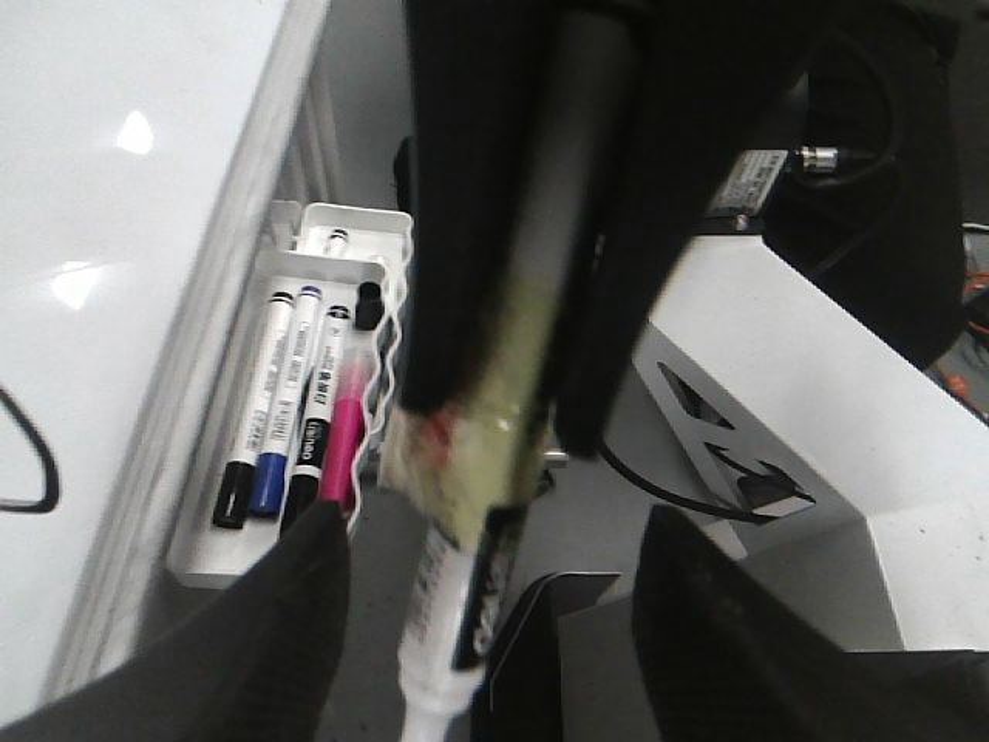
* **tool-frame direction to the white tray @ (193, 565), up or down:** down
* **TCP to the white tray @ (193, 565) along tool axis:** 21.1 cm
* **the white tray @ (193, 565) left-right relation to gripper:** left
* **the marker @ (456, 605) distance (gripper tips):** 1.6 cm
